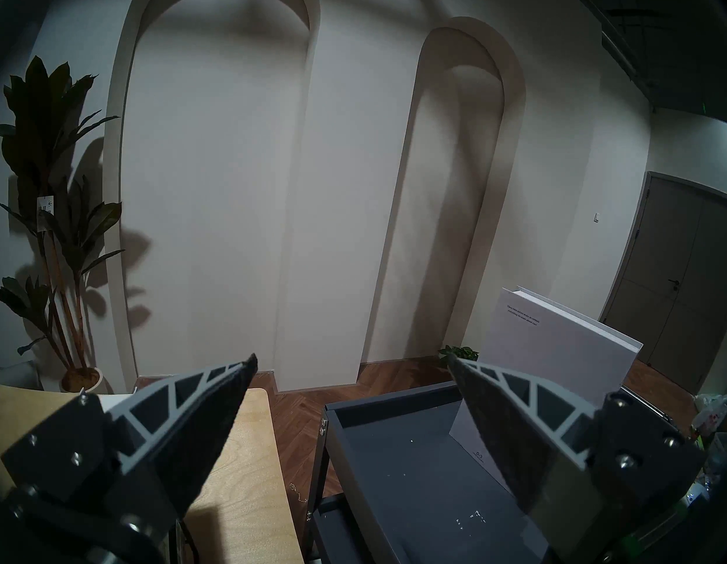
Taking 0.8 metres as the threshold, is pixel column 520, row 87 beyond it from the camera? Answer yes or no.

Yes.

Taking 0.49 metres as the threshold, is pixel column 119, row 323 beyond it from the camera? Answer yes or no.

Yes.

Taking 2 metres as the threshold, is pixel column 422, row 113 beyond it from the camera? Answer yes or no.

No.

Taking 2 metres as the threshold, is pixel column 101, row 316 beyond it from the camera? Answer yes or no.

No.

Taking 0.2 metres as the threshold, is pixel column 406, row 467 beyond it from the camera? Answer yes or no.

Yes.

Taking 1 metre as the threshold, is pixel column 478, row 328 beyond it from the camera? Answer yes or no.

Yes.

